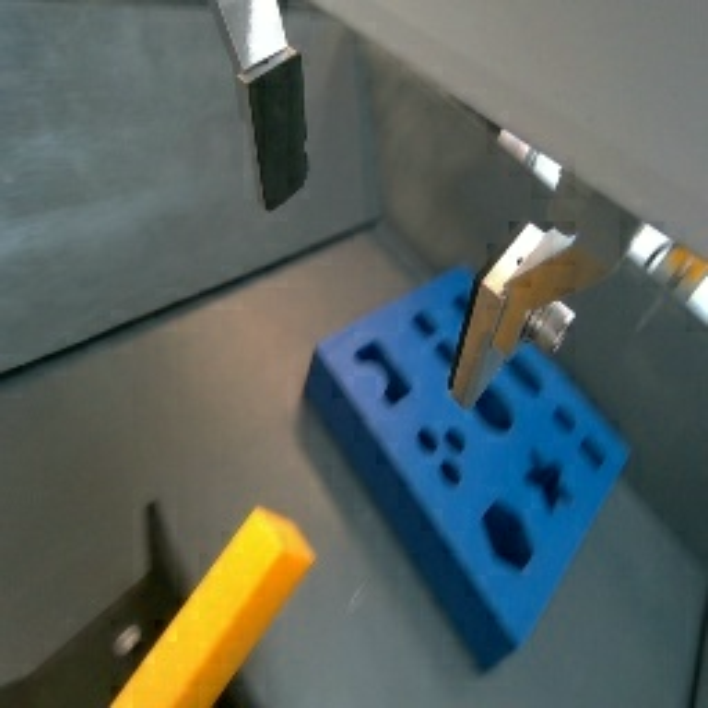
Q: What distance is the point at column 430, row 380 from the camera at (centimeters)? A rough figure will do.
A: Approx. 39 centimeters.
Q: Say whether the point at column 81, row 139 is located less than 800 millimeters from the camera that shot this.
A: Yep.
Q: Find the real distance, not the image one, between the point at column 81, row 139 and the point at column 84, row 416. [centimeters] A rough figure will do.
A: Approx. 17 centimeters.
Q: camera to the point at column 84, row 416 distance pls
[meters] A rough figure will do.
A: Approx. 0.33 meters.
